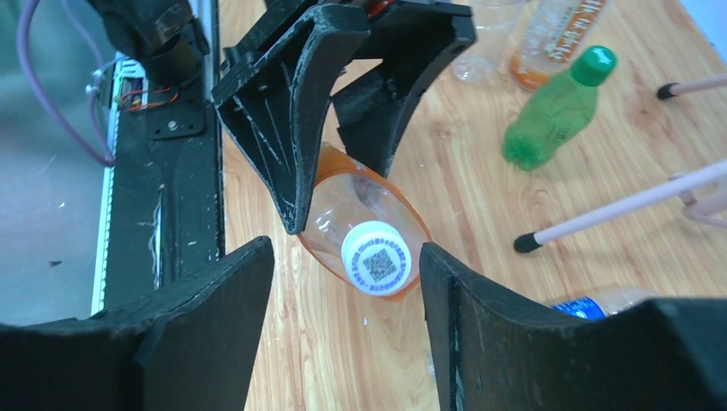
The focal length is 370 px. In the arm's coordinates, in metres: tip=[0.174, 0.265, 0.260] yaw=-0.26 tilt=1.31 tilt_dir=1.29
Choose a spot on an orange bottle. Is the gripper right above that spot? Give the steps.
Orange bottle: pixel (364, 235)
Spot straight below the gripper: (345, 254)
Error right in the picture ≈ 0.009 m
Error up in the picture ≈ 0.006 m
Picture right, in the arm's axes = (cos(yaw), sin(yaw)) = (cos(-0.26), sin(-0.26)) = (0.966, -0.257)
Picture up, in the arm's axes = (-sin(yaw), cos(yaw)) = (0.257, 0.966)
Move = error right × picture right + error up × picture up = 0.009 × (0.966, -0.257) + 0.006 × (0.257, 0.966) = (0.010, 0.003) m
Target = tip + move = (0.174, 0.265) + (0.010, 0.003) = (0.184, 0.268) m
Distance to move = √(0.010² + 0.003²) = 0.010 m
Lined up (within 0.02 m)? 0.010 < 0.02, so yes
